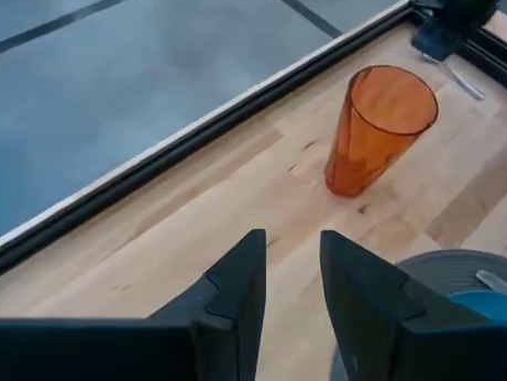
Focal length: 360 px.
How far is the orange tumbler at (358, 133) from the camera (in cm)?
41.9
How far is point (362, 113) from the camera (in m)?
0.420
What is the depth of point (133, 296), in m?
0.396
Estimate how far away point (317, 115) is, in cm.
54.2
